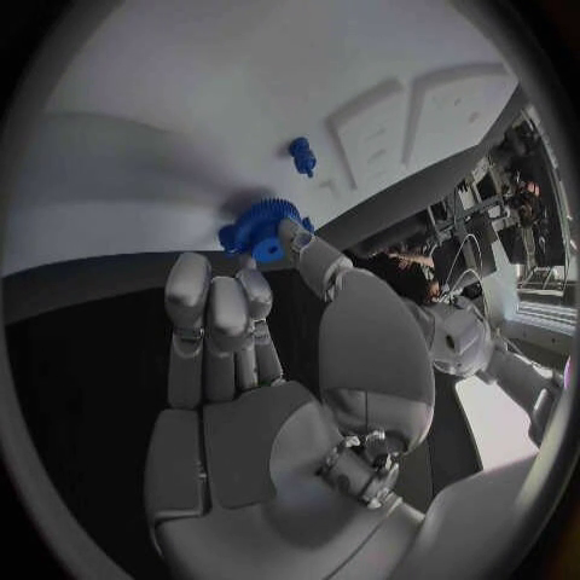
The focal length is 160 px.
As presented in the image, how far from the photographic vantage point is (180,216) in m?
0.105

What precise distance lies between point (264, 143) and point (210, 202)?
2.14 inches

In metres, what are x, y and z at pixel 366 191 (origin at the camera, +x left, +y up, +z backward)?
(-0.109, 0.105, -0.187)

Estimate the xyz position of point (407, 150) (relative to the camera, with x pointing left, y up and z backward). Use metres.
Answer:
(-0.122, 0.110, -0.111)

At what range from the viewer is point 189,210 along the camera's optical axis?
10.5 centimetres

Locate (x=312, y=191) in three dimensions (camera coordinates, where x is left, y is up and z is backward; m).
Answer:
(-0.028, 0.078, -0.151)

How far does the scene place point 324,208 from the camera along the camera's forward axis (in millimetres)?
199

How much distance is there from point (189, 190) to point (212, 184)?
1.6 cm

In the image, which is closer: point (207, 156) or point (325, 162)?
point (207, 156)

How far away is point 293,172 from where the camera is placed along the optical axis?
115 millimetres

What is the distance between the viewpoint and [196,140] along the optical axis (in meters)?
0.061

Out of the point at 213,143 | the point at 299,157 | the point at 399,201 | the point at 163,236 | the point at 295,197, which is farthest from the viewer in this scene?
the point at 399,201

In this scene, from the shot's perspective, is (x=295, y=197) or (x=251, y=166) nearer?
(x=251, y=166)

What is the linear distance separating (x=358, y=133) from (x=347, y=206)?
5.59 inches

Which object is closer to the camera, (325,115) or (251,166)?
(325,115)

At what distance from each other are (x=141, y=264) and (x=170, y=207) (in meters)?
0.091

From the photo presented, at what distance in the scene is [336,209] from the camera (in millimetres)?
216

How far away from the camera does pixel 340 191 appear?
0.553 feet

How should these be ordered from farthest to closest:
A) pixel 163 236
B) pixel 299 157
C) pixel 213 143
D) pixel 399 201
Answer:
pixel 399 201 > pixel 163 236 > pixel 299 157 > pixel 213 143

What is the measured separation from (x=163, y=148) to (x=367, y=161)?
15.0cm

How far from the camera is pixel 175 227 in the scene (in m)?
0.113

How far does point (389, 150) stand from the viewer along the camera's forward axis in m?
0.107

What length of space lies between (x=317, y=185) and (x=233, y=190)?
80 mm
